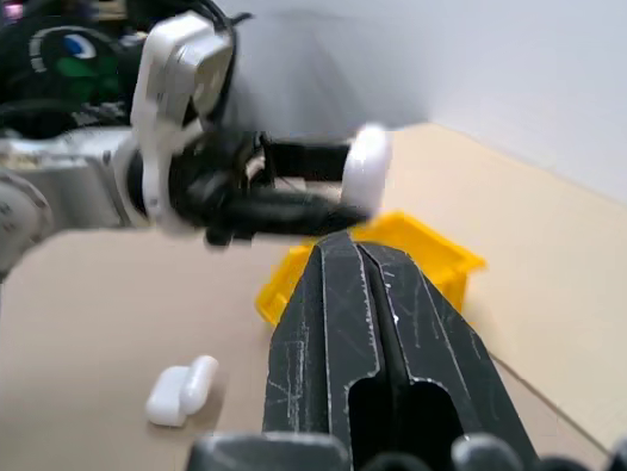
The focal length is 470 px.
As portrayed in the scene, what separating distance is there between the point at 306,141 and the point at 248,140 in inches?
1.37

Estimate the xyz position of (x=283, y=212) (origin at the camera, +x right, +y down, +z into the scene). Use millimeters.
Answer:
(-16, -12, 250)

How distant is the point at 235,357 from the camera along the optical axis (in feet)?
1.343

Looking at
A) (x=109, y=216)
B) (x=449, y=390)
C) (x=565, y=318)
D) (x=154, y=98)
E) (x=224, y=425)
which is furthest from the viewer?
(x=565, y=318)

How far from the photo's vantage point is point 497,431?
2.25 inches

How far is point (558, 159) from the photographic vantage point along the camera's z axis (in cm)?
69.8

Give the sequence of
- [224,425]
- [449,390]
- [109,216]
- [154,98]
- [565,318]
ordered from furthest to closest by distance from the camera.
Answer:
[565,318] > [224,425] > [109,216] > [154,98] > [449,390]

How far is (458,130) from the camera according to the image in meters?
0.866

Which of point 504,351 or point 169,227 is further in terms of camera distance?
point 504,351

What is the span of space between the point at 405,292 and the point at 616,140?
2.241 ft

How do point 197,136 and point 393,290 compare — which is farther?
point 197,136

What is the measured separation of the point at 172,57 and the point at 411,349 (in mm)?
194

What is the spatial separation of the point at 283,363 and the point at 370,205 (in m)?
0.188

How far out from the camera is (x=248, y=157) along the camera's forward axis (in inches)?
10.63

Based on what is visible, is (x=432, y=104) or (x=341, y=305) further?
(x=432, y=104)

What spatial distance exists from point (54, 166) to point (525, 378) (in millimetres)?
373

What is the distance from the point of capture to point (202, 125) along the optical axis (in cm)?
25.5

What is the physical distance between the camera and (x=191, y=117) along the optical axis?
0.794 feet

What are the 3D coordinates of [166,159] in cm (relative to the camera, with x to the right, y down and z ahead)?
(-7.7, -4.0, 24.9)

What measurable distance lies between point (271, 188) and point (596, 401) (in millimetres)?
301

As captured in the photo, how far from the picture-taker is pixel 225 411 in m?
0.363

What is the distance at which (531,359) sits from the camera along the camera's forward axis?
1.313 feet

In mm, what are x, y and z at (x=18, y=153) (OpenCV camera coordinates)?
(-167, -47, 267)
